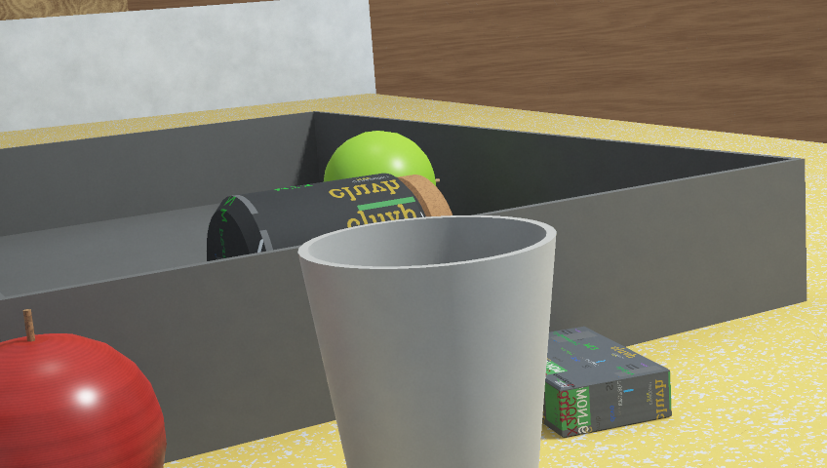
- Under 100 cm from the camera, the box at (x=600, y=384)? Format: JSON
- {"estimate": true}
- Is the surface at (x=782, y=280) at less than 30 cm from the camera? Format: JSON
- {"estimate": false}
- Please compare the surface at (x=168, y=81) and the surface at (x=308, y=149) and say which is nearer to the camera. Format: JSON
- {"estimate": "surface at (x=308, y=149)"}
